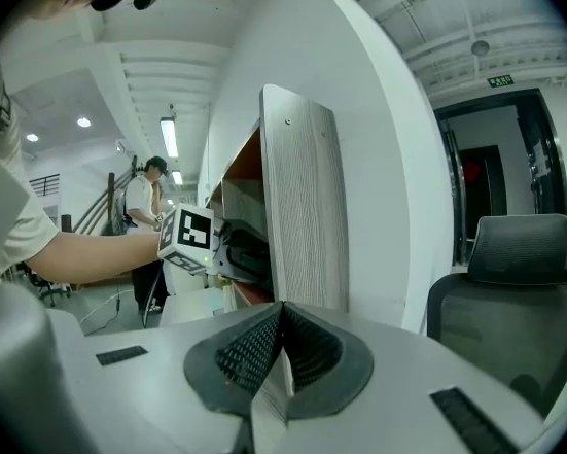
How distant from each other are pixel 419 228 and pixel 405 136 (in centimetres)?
11.4

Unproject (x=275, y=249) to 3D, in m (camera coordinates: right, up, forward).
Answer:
(-0.009, -0.025, 0.168)

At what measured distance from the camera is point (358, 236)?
22.2 cm

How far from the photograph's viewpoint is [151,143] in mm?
2243

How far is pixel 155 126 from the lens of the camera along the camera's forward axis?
183.5 cm

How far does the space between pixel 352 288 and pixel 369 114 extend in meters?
0.27

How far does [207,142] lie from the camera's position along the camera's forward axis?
185.5 centimetres

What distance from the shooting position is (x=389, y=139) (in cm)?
16.3

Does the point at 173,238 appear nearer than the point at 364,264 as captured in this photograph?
Yes

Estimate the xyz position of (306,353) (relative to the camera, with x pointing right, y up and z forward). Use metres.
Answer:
(0.014, -0.082, 0.083)

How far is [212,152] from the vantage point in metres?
1.44

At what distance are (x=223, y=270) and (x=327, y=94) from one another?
0.37 meters

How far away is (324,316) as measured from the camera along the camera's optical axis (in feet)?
0.30

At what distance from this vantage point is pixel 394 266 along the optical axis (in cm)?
17.7

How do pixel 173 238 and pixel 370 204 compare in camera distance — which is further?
pixel 370 204

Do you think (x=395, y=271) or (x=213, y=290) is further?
(x=213, y=290)

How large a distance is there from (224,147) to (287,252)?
3.429 feet
